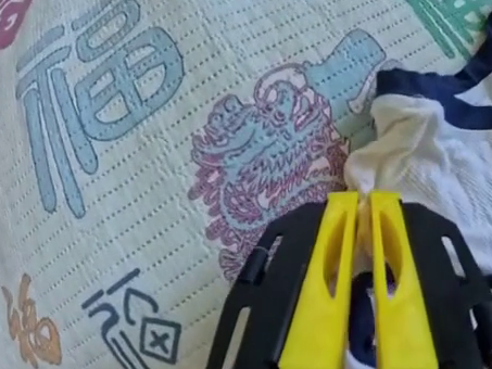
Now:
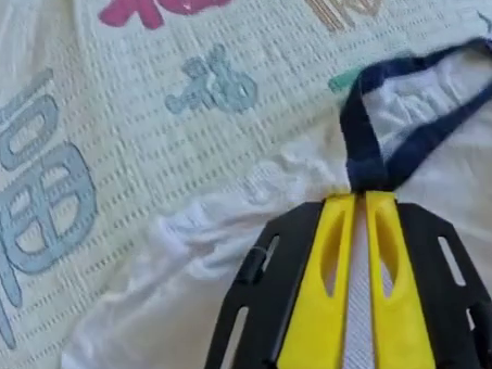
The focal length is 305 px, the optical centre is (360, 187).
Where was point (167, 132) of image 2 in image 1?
[247, 11]
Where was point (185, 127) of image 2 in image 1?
[261, 7]
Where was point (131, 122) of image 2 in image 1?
[214, 6]
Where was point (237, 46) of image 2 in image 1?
out of view
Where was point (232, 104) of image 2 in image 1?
out of view
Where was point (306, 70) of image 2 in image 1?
out of view
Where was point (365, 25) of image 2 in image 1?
out of view
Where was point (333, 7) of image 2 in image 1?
out of view
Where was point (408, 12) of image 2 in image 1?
out of view
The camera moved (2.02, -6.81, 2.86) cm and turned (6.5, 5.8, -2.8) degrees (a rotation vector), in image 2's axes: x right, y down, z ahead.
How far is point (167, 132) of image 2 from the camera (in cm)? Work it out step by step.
Match in image 1: (247, 11)
Lens distortion: too large to triangulate
Depth by eye ≈ 14.7 cm
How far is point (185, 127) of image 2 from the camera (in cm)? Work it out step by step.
Match in image 1: (261, 7)
Lens distortion: too large to triangulate
Depth by eye ≈ 15.1 cm
